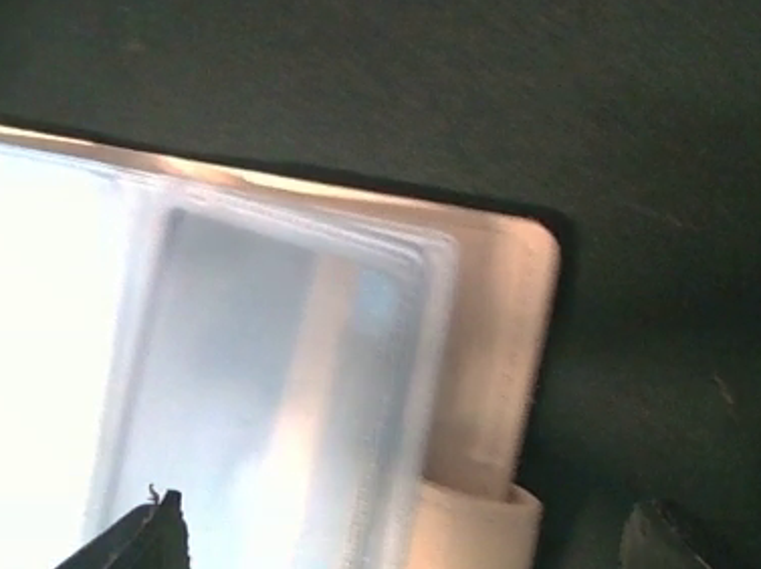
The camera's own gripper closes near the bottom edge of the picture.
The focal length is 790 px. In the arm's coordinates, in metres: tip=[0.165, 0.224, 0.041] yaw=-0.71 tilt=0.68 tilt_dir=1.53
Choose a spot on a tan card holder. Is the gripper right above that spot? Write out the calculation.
Tan card holder: at (475, 523)
Where the gripper would land: (477, 502)
Error right in the picture ≈ 0.000 m
Error up in the picture ≈ -0.003 m
Picture right, in the arm's axes = (cos(yaw), sin(yaw)) = (cos(-0.71), sin(-0.71)) = (0.758, -0.652)
Picture up, in the arm's axes = (-sin(yaw), cos(yaw)) = (0.652, 0.758)
Move = error right · picture right + error up · picture up = 0.000 · (0.758, -0.652) + (-0.003) · (0.652, 0.758) = (-0.002, -0.002) m
Goal = tip + move = (0.165, 0.224) + (-0.002, -0.002) = (0.163, 0.222) m
Length of the move = √((-0.002)² + (-0.002)²) = 0.003 m
Lined up (within 0.02 m)? 0.003 < 0.02, so yes
